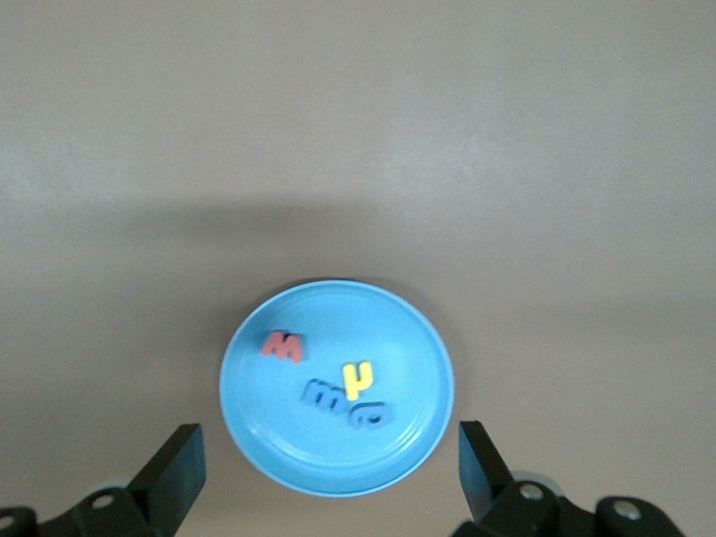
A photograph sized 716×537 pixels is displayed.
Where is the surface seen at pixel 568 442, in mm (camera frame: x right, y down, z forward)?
(197, 162, 405)

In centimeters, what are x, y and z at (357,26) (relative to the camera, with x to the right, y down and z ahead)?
(-0.2, -19.5, 34.3)

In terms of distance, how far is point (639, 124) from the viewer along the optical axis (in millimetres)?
357

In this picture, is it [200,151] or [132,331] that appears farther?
[132,331]

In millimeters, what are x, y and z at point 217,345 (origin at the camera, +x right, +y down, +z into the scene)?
(-127, 67, 386)

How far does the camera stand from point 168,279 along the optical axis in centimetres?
37.6

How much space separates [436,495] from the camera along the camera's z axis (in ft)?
1.36

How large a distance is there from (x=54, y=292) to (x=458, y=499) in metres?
0.42

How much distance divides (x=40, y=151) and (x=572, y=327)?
48.2 centimetres

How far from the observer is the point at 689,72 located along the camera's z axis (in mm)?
350

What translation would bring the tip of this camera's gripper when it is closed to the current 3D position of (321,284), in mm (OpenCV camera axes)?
(-21, -48, 191)

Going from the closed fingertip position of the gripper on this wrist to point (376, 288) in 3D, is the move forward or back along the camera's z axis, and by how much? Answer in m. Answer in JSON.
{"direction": "forward", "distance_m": 0.187}

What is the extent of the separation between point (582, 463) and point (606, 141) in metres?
0.30

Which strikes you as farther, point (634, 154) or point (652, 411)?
point (652, 411)

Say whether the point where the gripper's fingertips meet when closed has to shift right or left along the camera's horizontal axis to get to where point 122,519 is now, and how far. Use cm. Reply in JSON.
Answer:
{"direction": "left", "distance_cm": 4.2}

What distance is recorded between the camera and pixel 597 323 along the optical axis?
38.6 cm

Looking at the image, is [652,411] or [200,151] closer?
[200,151]

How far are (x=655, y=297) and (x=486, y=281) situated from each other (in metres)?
0.15

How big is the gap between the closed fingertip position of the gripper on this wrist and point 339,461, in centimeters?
25.8

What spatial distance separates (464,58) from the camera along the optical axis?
348mm

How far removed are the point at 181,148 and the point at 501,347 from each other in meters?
0.33

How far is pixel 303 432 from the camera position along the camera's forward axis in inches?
15.50

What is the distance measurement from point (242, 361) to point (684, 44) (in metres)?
0.45

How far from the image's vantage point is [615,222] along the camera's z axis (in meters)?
0.37

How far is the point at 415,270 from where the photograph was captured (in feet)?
1.23
